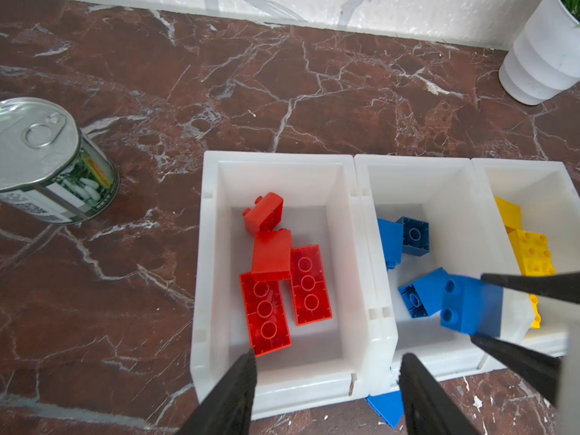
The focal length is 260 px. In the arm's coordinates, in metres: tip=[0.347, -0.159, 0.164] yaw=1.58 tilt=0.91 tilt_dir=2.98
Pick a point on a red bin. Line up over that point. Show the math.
Red bin: pixel (206, 251)
Spot straight below the gripper: (288, 357)
Error right in the image ≈ -0.064 m
Error up in the image ≈ 0.063 m
Image right, in the arm's axes = (cos(yaw), sin(yaw)) = (cos(1.58), sin(1.58)) = (-0.009, 1.000)
Image up, in the arm's axes = (-sin(yaw), cos(yaw)) = (-1.000, -0.009)
Move = error right × image right + error up × image up = -0.064 × (-0.009, 1.000) + 0.063 × (-1.000, -0.009) = (-0.062, -0.065) m
Goal = tip + move = (0.347, -0.159) + (-0.062, -0.065) = (0.285, -0.224) m
Distance to move = √((-0.062)² + (-0.065)²) = 0.090 m
Lined up before moving (within 0.02 m)? 0.090 ≥ 0.02, so no
